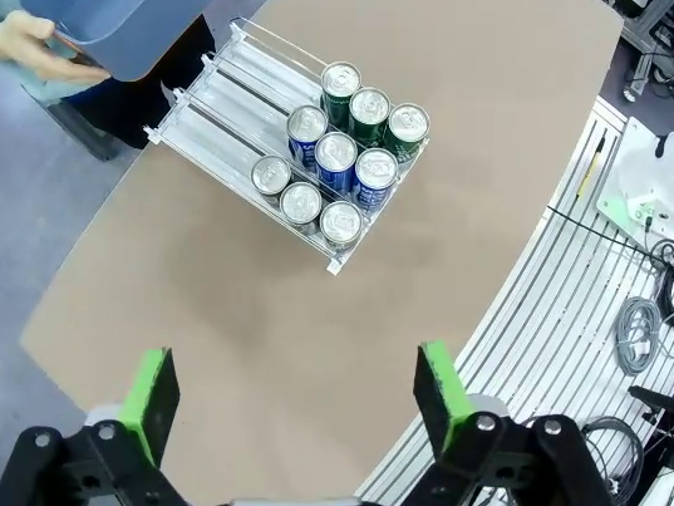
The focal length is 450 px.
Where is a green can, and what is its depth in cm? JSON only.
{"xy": [408, 124], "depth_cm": 54.2}
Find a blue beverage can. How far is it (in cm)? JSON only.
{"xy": [335, 153], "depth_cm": 54.3}
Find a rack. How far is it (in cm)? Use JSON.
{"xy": [226, 122], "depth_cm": 71.3}
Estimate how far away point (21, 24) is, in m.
0.392
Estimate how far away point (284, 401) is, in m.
0.626
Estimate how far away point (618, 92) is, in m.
1.585
